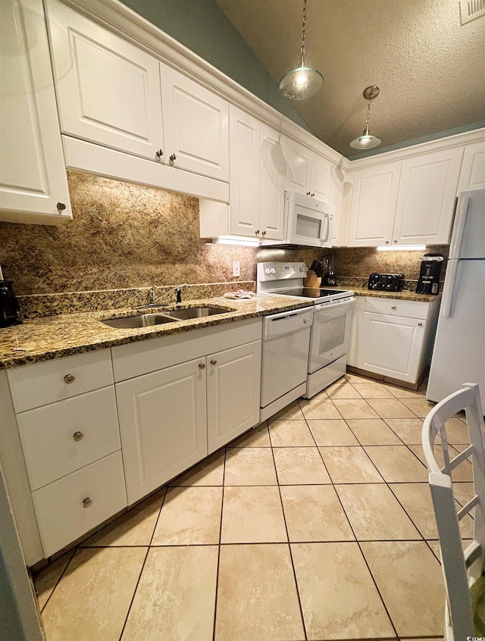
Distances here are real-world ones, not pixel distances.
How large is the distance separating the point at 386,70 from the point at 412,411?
9.60ft

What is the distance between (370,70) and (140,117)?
2.11 metres

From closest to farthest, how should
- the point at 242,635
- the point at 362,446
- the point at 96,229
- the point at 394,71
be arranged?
the point at 242,635, the point at 96,229, the point at 362,446, the point at 394,71

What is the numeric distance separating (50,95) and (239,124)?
1141 millimetres

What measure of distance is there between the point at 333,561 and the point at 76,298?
1.86 meters

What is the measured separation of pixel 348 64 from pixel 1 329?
3.09 metres

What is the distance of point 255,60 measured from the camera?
2.17 metres

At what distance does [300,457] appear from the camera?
1690 mm

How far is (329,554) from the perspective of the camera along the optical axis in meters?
1.13

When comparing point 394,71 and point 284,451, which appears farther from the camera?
point 394,71

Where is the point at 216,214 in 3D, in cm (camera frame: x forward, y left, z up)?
(185, 19, 79)

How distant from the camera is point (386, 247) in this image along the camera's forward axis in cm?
296

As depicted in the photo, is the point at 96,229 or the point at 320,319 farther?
the point at 320,319

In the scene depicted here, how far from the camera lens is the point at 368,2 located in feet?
5.47

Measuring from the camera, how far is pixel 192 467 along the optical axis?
1594 mm

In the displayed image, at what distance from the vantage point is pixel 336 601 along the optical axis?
3.19ft

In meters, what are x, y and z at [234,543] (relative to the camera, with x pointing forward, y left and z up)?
(1.17, 0.04, -1.05)

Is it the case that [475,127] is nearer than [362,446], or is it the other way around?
[362,446]

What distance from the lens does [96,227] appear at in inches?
59.1

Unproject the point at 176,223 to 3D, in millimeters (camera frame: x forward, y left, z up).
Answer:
(1857, 488, 719)

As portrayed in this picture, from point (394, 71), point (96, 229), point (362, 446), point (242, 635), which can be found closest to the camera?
point (242, 635)

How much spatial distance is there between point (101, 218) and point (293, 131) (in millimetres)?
1731

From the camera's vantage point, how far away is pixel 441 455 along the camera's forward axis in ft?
5.90
